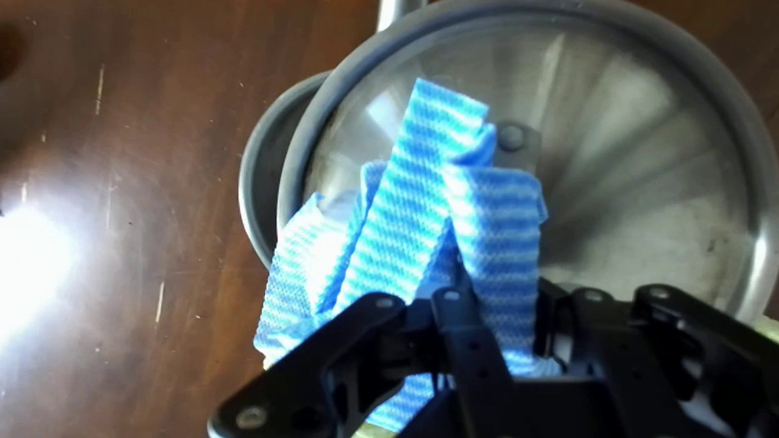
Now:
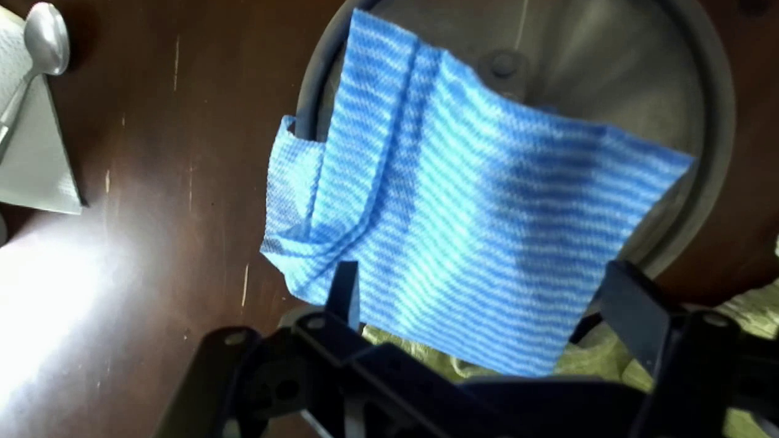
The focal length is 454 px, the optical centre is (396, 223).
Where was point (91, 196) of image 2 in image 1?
[6, 206]
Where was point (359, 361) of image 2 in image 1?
on the gripper
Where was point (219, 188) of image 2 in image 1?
[138, 208]
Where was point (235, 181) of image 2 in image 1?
[153, 203]
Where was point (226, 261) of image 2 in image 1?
[142, 277]
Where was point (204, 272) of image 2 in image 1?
[119, 287]
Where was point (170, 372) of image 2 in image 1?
[80, 383]
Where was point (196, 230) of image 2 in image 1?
[113, 246]
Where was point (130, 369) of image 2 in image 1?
[38, 378]
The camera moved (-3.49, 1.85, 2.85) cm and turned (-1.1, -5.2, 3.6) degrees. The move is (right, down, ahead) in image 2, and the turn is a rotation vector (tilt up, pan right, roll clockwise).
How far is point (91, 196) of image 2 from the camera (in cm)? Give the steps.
In image 1: (6, 206)
Lens distortion: small
Without the rotation = (6, 206) rotated by (1.1, 5.2, -3.6) degrees = (72, 220)
Parallax in y = 220 - 196 = 24 px
Pixels from centre = 220 - 223 = -3 px
Depth = (focal length × move down - pixels from centre × move ahead) / parallax = (454 × 1.85 - (-3) × 2.85) / 24 = (839.9 - (-8.55)) / 24 = 848.45 / 24 = 35.4 cm
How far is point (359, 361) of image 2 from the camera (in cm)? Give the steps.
In image 1: it moves with the camera, so can't triangulate
Estimated depth ≈ 9.2 cm
